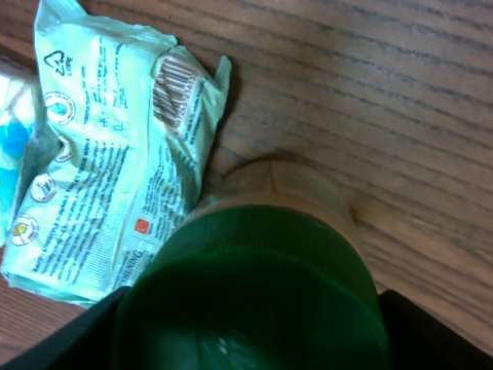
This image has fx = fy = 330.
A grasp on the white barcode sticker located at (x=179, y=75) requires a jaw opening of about 1.3 centimetres.
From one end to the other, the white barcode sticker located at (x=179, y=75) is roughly 2.3 centimetres.
